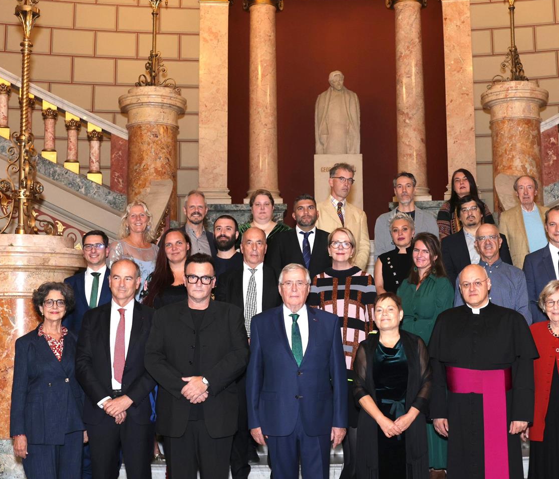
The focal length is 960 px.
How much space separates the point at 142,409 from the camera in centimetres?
446

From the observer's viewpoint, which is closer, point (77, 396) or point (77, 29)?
point (77, 396)

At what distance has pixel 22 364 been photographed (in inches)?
180

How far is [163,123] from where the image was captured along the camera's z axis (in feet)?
29.3

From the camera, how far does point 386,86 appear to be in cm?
1223

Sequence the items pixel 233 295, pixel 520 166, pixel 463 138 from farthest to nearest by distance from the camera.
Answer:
pixel 463 138, pixel 520 166, pixel 233 295

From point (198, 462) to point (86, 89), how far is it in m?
8.18

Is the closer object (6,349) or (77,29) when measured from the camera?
(6,349)

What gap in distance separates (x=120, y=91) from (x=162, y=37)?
840mm

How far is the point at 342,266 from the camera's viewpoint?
16.6ft

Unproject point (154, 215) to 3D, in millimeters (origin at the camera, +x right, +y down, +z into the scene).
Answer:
(-1057, -201, 8174)

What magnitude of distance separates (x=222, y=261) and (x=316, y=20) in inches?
294

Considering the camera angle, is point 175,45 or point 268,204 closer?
point 268,204

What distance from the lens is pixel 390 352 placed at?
14.2 ft

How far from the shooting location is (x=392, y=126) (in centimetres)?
1212

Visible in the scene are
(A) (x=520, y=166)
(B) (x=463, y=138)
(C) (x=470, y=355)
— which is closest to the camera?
(C) (x=470, y=355)

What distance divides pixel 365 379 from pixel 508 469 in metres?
0.76

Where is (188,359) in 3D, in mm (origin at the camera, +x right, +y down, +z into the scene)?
(-411, 542, 4375)

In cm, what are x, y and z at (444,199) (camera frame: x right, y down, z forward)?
(196, -47, 1133)

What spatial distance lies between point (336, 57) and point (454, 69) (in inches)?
65.9

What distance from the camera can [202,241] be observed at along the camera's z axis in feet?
19.0

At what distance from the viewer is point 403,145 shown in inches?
442

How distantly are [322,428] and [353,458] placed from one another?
2.46 ft
